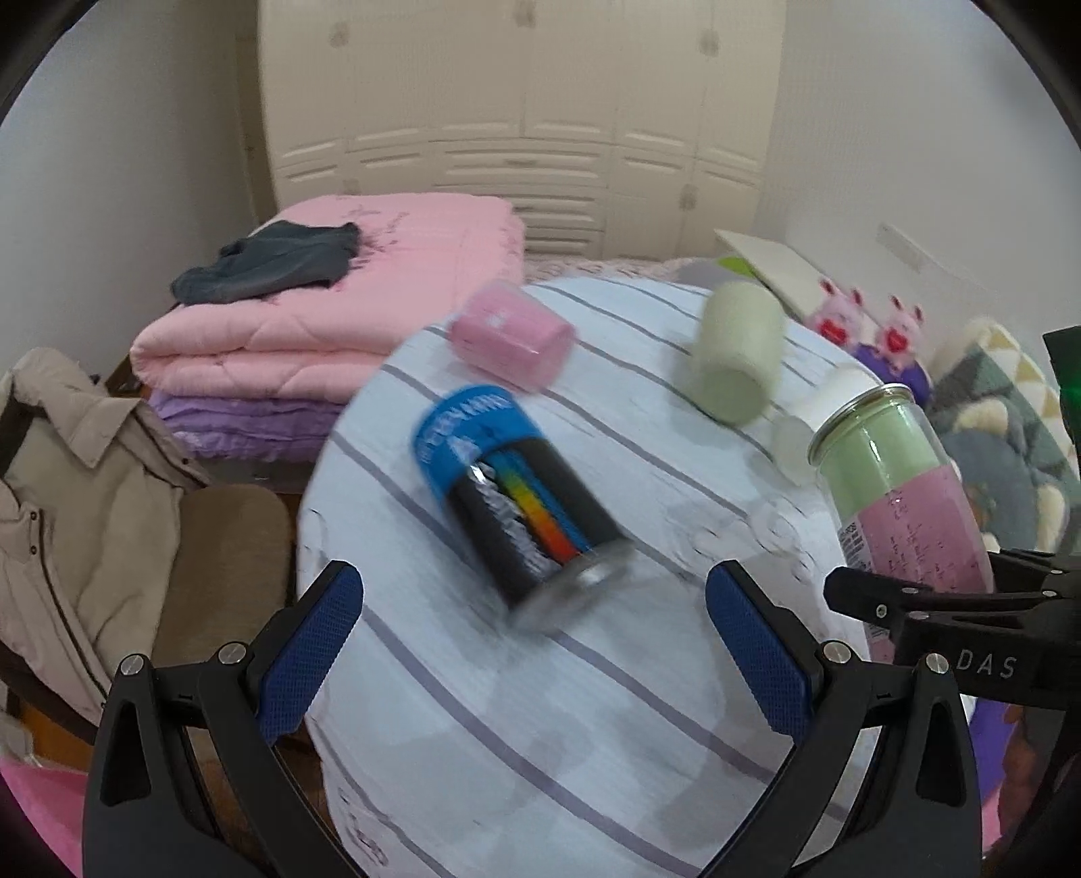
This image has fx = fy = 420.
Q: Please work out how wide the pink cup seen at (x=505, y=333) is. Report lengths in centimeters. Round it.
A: Probably around 8 centimeters.
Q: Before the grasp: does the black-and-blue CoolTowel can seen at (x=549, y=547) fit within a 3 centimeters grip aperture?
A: No
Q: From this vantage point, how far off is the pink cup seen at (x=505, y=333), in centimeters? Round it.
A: It's about 26 centimeters away.
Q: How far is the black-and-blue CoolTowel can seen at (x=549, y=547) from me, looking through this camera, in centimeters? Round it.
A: Approximately 15 centimeters.
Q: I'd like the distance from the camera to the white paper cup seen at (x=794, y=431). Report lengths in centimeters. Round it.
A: It's roughly 23 centimeters from the lens.
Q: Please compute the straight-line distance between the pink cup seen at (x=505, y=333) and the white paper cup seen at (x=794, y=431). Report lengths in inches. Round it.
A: Around 8 inches.
